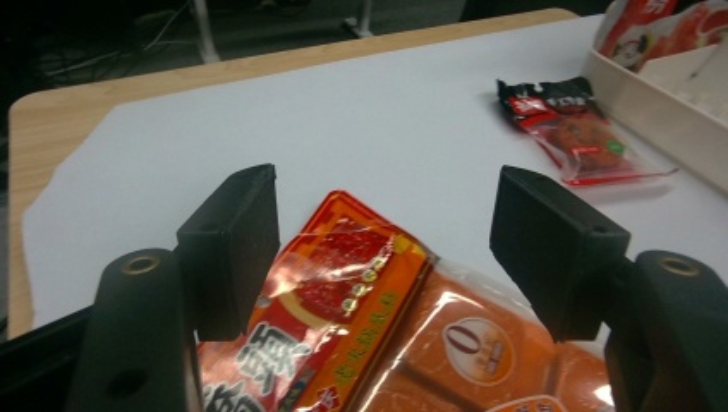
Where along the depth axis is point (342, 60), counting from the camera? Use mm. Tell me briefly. I'd estimate 414 mm.
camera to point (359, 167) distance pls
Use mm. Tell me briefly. It's 304 mm away.
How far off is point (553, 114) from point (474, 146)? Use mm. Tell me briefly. Estimated: 96 mm.
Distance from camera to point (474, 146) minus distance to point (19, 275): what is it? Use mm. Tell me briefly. Point (474, 146) is farther by 118 mm.
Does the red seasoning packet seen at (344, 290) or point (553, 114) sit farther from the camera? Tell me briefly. Point (553, 114) lies farther out.
